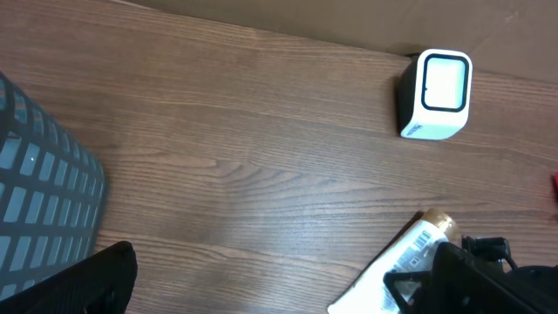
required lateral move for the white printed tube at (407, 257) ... Right.
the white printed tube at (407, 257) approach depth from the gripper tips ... 22 centimeters.
